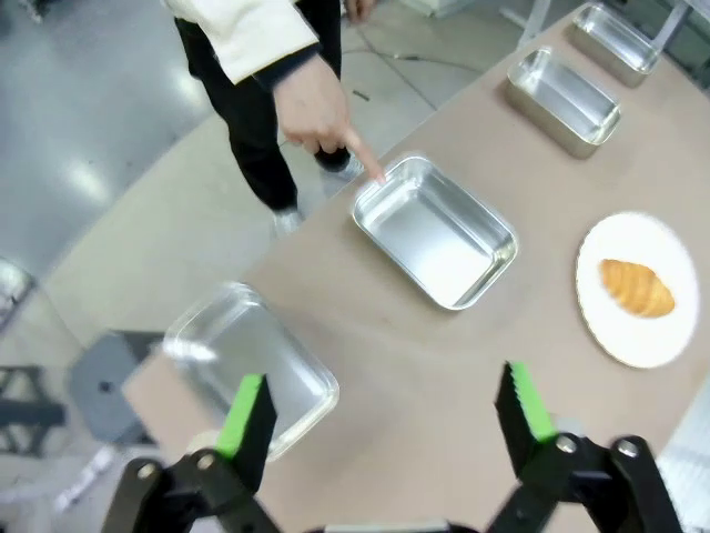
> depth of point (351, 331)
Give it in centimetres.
48.4 centimeters
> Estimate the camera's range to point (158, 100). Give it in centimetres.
177.3 centimeters
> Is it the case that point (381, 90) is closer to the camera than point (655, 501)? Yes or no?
No
